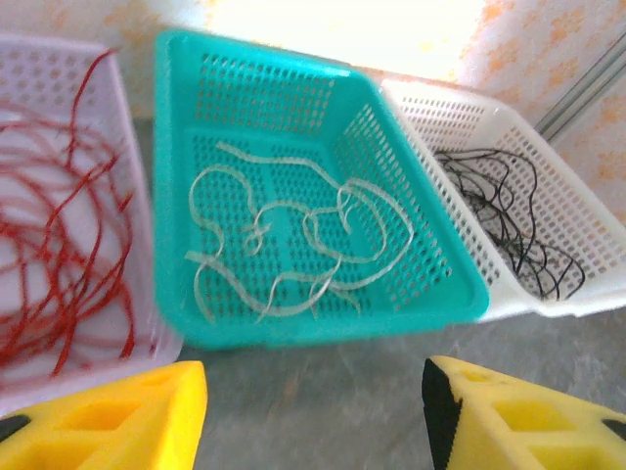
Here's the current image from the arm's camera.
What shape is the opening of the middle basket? Roughly rectangular with rounded corners
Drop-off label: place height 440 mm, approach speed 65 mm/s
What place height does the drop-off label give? The label gives a place height of 440 mm.
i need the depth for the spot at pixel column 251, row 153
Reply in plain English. Depth: 48.4cm.
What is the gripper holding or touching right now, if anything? The gripper is open and isn't holding or touching anything.
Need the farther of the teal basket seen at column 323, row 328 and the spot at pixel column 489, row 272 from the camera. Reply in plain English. The spot at pixel column 489, row 272 is further.
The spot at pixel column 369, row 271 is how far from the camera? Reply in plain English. 42.3cm, roughly.
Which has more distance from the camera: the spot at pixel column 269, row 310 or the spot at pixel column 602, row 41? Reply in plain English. The spot at pixel column 602, row 41, by depth.
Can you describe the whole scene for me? Three plastic baskets with perforated sides stand in a row on a grey surface, and each holds cord-like strands: red in the lilac one, pale in the teal one and black in the white one. Behind them is a pale surface with an orange pattern. Two yellow gripper fingers reach in from the bottom of the view.
